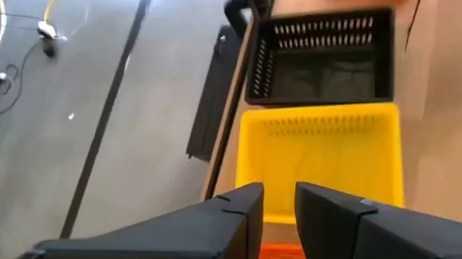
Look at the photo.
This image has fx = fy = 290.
[request] If the gripper is at the image centre, which way, left or right, must it move in the image to reach the black basket at (323, 53)? Return JSON.
[reply] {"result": "right"}
[request] If you read the photo like a line of English text, does the yellow basket at (327, 146) come after or before the middle? Return JSON.
[reply] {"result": "after"}
